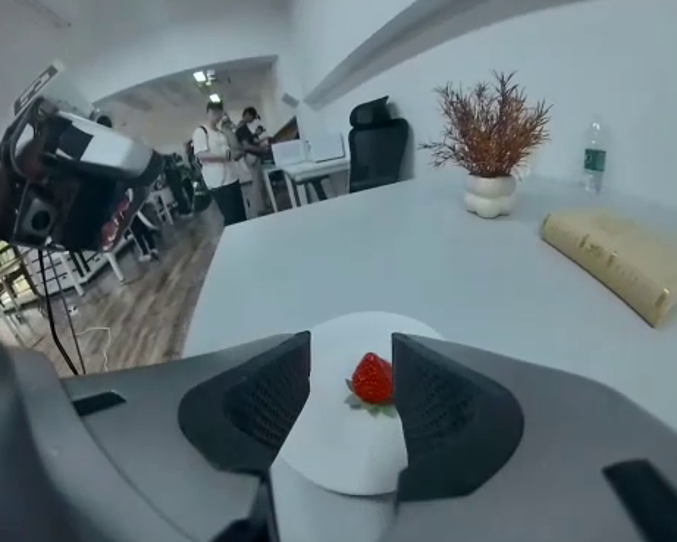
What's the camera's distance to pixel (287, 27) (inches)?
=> The camera is 63.4 inches from pixel (287, 27).
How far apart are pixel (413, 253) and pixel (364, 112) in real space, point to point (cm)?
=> The distance is about 127.7 centimeters.
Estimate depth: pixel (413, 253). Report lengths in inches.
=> Its depth is about 12.8 inches.
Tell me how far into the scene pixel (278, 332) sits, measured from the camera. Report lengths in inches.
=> About 9.4 inches.
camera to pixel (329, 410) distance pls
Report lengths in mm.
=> About 150 millimeters from the camera.
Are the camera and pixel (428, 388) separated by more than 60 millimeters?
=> yes
